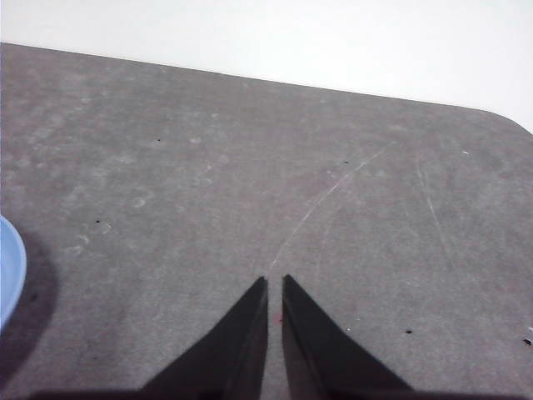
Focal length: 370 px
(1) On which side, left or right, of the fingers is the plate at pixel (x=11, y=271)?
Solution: left
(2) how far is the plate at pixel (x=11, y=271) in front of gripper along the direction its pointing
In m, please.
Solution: 0.098 m
